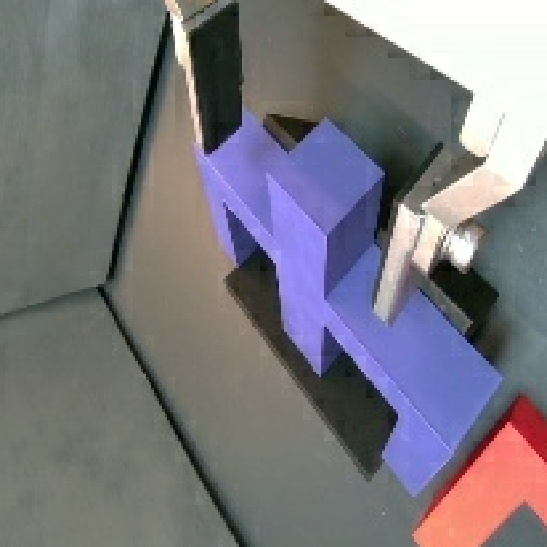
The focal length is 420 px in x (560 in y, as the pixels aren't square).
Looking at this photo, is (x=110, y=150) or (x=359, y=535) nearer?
(x=359, y=535)

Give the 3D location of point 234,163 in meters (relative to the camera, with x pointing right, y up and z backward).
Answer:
(-0.019, 0.040, -0.201)

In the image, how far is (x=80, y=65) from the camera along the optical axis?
0.322 m

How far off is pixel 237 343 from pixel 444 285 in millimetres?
174

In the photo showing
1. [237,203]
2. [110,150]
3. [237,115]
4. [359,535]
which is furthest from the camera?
[110,150]

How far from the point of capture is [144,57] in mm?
321

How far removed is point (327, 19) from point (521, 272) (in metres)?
0.144

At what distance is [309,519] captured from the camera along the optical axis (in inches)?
11.03

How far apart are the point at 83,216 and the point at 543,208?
349mm

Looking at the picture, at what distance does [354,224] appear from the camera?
0.499 ft

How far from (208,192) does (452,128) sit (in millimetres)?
127

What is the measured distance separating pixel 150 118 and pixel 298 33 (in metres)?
0.153

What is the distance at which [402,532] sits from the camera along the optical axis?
0.236 metres

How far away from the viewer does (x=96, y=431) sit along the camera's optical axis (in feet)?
1.204

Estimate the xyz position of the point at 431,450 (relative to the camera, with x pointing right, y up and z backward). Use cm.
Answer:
(5.9, -5.0, -15.3)

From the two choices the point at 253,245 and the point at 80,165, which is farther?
the point at 80,165

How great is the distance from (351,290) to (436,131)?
8.4cm

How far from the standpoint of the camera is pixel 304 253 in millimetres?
161

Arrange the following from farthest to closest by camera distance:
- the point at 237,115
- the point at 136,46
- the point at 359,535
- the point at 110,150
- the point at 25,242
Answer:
1. the point at 25,242
2. the point at 110,150
3. the point at 136,46
4. the point at 359,535
5. the point at 237,115

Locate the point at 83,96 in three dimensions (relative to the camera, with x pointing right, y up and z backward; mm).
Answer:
(-152, 106, -332)

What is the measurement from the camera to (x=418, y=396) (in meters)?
0.149

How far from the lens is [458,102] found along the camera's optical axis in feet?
0.648
